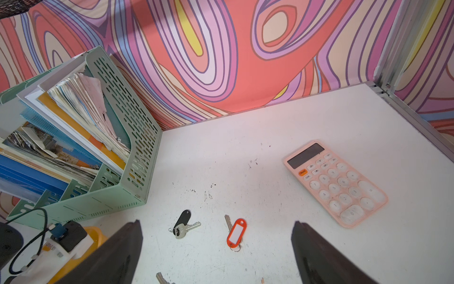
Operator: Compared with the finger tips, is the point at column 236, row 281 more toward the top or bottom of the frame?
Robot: Bottom.
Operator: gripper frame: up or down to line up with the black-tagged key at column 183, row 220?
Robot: Down.
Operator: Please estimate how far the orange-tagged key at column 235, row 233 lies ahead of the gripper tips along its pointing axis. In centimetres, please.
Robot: 12.5 cm.
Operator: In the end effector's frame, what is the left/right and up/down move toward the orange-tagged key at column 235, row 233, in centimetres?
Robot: Right 2.8 cm / down 17.8 cm.
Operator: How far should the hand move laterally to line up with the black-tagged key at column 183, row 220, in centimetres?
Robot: Left 7.6 cm.
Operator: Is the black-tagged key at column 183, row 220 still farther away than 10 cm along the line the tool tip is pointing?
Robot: Yes.
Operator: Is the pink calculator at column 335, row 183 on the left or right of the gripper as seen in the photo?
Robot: Right.
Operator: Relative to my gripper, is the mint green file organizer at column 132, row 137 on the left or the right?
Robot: Left.
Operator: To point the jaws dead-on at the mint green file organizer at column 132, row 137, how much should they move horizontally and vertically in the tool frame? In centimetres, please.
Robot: Left 22.8 cm / down 8.8 cm.
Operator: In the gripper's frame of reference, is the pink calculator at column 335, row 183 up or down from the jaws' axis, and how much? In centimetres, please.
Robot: Down 9.9 cm.
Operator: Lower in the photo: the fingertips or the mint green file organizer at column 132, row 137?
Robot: The fingertips.
